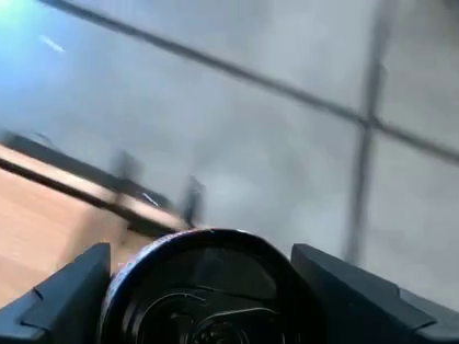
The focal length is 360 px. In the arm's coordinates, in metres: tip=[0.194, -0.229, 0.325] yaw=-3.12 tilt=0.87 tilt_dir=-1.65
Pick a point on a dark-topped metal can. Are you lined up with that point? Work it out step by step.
Dark-topped metal can: pixel (211, 312)
Where the gripper would land if it went straight down: (213, 257)
Error right in the image ≈ -0.005 m
Error up in the image ≈ -0.020 m
Image right, in the arm's axes = (cos(yaw), sin(yaw)) = (cos(-3.12), sin(-3.12)) = (-1.000, -0.022)
Image up, in the arm's axes = (-sin(yaw), cos(yaw)) = (0.022, -1.000)
Move = error right · image right + error up · image up = -0.005 · (-1.000, -0.022) + (-0.020) · (0.022, -1.000) = (0.005, 0.020) m
Target = tip + move = (0.194, -0.229) + (0.005, 0.020) = (0.199, -0.209) m
Length of the move = √(0.005² + 0.020²) = 0.021 m
Lined up (within 0.02 m)? 0.021 ≥ 0.02, so no
